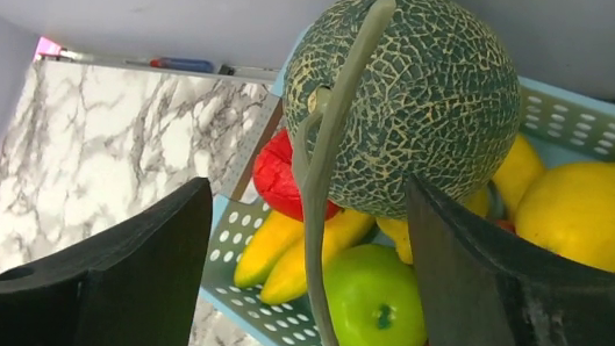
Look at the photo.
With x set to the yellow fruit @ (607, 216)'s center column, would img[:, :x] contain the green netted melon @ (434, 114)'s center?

yes

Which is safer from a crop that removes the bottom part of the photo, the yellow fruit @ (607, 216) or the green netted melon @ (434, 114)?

the green netted melon

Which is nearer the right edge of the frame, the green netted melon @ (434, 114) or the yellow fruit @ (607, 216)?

the yellow fruit

